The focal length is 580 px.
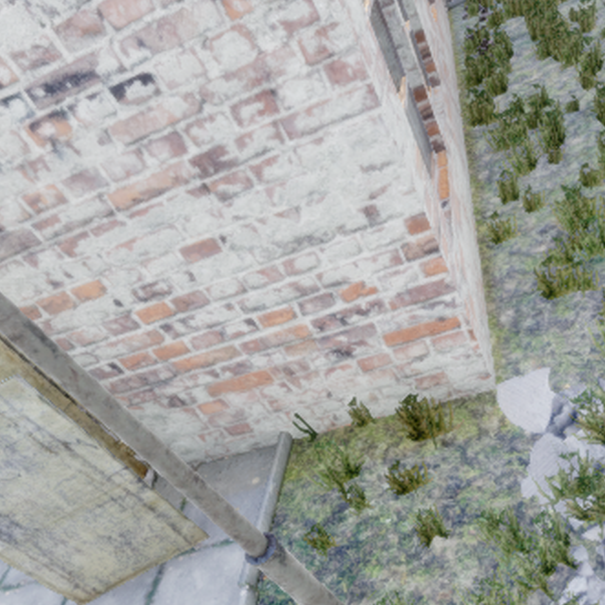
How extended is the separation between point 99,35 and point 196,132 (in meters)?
0.66

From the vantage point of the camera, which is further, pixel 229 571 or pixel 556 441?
pixel 229 571

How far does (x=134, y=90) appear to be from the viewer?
3.80 m

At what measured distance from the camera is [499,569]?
3.55 metres

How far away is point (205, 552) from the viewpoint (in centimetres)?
501

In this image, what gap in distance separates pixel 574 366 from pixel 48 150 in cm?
408

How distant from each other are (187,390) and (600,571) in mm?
3637

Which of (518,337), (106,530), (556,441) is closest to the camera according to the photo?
(556,441)

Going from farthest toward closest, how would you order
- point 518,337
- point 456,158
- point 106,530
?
1. point 456,158
2. point 518,337
3. point 106,530

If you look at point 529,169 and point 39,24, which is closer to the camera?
point 39,24

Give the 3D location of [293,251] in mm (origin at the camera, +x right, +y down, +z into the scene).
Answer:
(-31, -338, 4280)

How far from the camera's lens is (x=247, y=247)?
4326 millimetres

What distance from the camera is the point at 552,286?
5194 mm

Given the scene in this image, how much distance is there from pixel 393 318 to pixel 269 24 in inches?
83.2

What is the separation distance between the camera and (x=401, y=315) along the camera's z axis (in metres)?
4.47

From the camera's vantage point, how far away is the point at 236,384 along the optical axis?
5212 mm

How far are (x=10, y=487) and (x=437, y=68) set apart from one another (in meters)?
6.70

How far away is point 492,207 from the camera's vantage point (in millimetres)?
7036

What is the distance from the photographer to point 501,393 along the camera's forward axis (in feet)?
15.4

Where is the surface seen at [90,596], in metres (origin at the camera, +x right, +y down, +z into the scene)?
(-1.73, 2.48, 5.01)

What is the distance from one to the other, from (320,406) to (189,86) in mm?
2757

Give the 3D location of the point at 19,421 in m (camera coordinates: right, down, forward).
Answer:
(-1.78, 0.80, 4.10)
